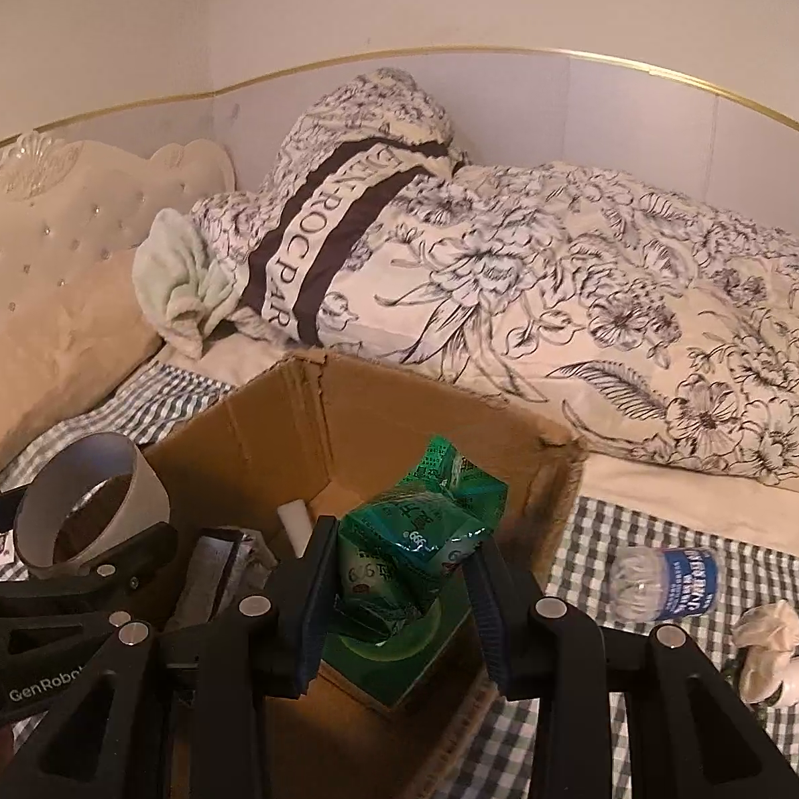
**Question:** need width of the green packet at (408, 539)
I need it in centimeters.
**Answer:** About 3.0 centimeters

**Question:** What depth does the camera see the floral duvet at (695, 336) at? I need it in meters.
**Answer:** About 0.371 meters

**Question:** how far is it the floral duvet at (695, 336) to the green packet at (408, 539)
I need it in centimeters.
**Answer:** About 44.2 centimeters

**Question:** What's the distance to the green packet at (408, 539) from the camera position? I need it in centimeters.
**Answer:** About 10.0 centimeters

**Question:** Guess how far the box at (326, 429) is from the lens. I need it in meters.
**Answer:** About 0.362 meters

